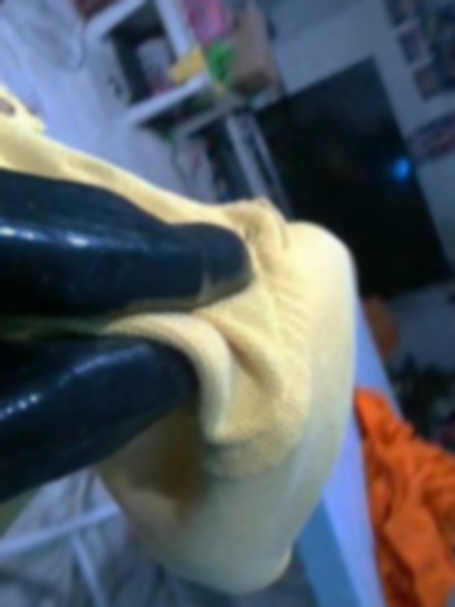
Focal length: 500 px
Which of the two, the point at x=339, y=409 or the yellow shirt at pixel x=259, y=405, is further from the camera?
The point at x=339, y=409.

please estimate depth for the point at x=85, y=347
2.5 inches.

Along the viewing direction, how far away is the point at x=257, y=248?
4.1 inches.

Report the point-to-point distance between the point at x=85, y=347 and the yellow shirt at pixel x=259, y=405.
1.2 inches.

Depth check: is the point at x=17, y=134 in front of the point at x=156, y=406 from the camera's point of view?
No.

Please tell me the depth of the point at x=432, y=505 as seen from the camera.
24.6 inches.

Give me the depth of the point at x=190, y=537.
4.1 inches.

